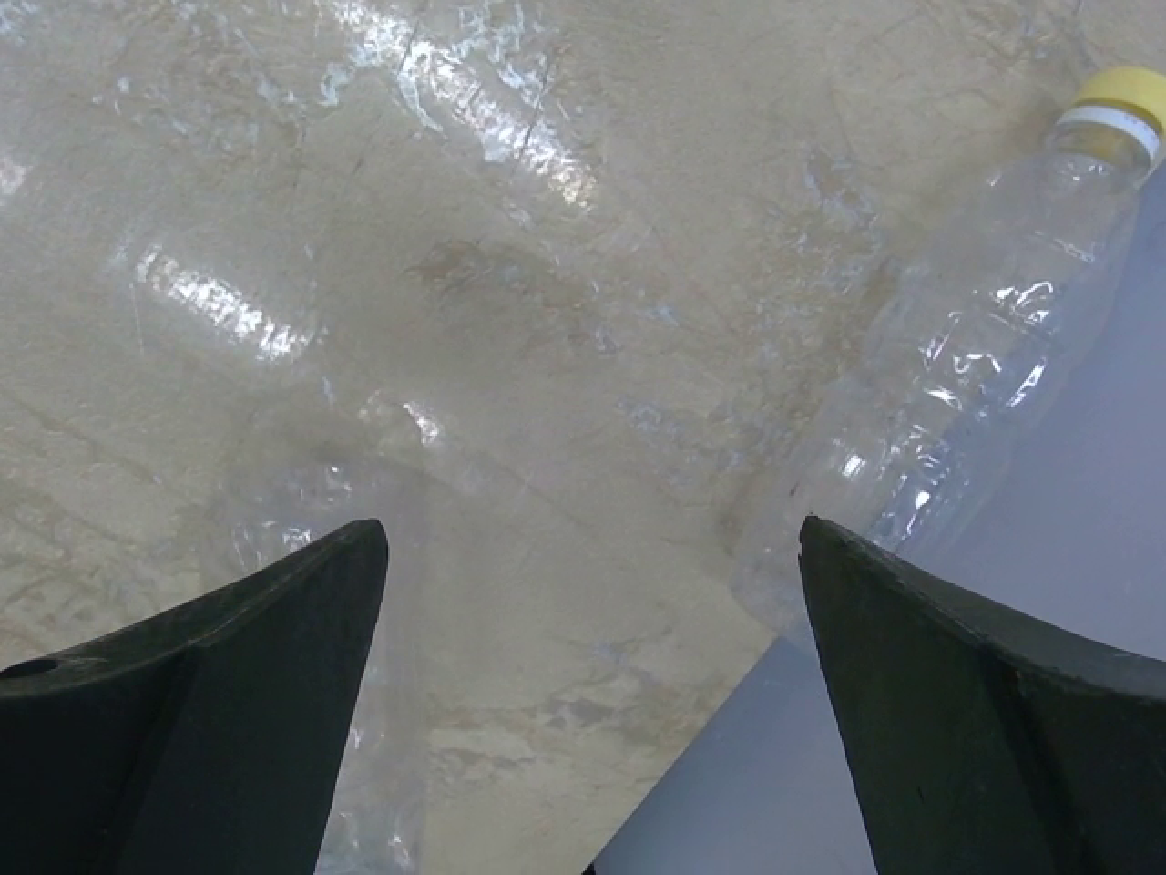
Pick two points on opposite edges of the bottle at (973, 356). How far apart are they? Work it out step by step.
Physical size ≈ 6.0 cm
Edge pixels: (892, 300), (1047, 406)
Size in pixels = √((1047 − 892)² + (406 − 300)²) = 188 px
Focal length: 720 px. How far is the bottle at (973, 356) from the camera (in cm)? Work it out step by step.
Distance = focal length × physical size ÷ size in pixels = 720 × 6.0 ÷ 188 = 23.0 cm
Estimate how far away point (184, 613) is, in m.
0.094
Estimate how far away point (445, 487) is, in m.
0.252
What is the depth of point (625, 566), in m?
0.281
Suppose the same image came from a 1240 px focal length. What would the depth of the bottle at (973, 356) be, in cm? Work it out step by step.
Distance = focal length × physical size ÷ size in pixels = 1240 × 6.0 ÷ 188 = 39.6 cm
